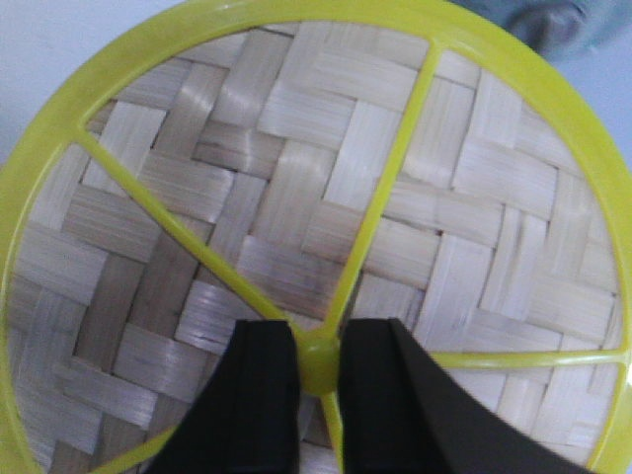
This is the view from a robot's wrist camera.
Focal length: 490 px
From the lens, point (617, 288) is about 15 centimetres away.
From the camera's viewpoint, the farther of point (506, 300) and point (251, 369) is point (506, 300).
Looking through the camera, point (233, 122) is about 14 centimetres away.
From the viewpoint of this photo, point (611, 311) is 14 centimetres away.
